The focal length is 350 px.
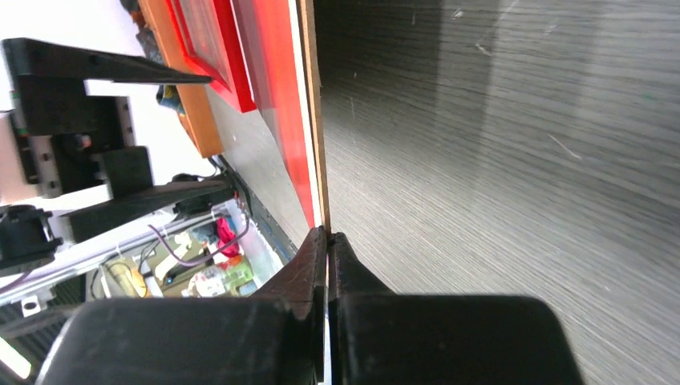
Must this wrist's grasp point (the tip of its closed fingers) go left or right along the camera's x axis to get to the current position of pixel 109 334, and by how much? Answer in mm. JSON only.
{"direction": "left", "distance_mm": 18}

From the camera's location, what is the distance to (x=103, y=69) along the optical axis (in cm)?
24.7

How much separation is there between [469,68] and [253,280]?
1.134m

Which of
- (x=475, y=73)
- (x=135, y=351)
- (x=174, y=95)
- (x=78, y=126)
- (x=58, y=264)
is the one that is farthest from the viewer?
(x=58, y=264)

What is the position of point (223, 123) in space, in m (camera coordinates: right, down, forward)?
(-0.213, -0.138, 0.657)

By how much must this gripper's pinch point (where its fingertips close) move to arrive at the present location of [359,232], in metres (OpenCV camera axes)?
(0.023, 0.012, 0.146)

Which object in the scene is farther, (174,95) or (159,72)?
(174,95)

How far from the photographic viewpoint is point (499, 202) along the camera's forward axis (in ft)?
0.499

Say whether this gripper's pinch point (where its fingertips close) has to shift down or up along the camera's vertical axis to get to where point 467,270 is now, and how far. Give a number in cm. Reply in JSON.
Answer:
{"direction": "down", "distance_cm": 2.2}

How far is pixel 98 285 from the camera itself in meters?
1.004

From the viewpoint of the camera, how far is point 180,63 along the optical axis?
0.653 meters

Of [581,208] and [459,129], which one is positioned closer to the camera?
[581,208]

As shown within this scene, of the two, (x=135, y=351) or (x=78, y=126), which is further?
(x=78, y=126)

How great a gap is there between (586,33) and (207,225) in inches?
45.09

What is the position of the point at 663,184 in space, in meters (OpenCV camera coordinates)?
(0.093, -0.004, 0.098)

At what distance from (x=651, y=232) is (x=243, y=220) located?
81.1 centimetres

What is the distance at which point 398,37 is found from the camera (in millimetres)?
168

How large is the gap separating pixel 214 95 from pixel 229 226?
568 millimetres

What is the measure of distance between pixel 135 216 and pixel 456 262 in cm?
24.7

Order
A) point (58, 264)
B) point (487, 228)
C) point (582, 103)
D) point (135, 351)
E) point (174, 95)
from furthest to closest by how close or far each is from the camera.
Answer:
point (58, 264), point (174, 95), point (487, 228), point (582, 103), point (135, 351)

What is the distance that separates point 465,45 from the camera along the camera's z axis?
137 mm

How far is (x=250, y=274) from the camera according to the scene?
1.154 m

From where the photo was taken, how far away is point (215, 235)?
1.169 m

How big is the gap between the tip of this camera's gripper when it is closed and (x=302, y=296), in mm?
70

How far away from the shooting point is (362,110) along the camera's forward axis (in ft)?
0.721

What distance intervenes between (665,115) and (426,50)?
0.298 ft

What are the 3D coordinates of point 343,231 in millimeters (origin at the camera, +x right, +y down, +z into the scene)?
(7, 32, 327)
